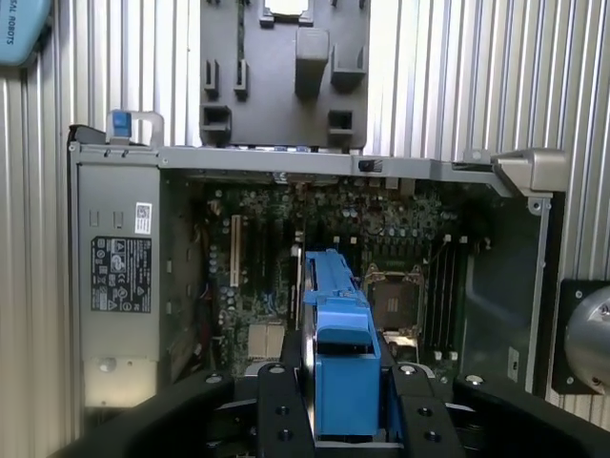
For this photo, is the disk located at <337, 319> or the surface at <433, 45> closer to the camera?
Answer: disk located at <337, 319>
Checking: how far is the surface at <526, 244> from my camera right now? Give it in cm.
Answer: 34.5
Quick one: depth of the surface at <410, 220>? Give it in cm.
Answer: 46.7
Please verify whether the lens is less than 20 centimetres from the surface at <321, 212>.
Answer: no
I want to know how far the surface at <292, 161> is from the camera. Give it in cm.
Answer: 30.6
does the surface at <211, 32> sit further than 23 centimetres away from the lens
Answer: yes
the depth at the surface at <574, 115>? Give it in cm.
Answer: 48.2
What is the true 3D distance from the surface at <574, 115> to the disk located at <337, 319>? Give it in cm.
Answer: 52.4
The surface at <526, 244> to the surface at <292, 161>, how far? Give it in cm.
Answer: 22.9
